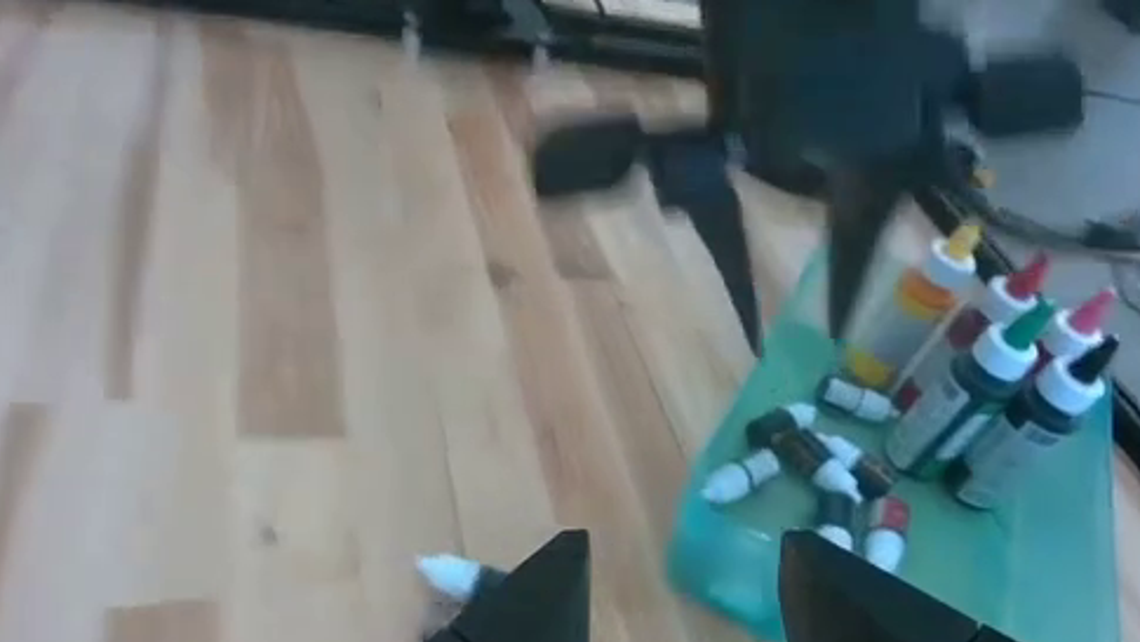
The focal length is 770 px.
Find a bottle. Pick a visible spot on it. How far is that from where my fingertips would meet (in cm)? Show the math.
Where the fingertips would meet: at (686, 558), depth ~ 10.9 cm
Bottle: at (1051, 403), depth ~ 37.5 cm
Forward = object depth - fingertip depth = 37.5 - 10.9 = 26.6 cm
Right of the fingertips ~ 20.7 cm
Down from the fingertips ~ -3.1 cm
Distance = sqrt(forward**2 + right**2 + down**2) = sqrt(26.6**2 + 20.7**2 + (-3.1)**2) = 33.8 cm
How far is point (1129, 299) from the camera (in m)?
2.602
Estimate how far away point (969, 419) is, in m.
0.395
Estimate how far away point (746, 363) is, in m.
0.465
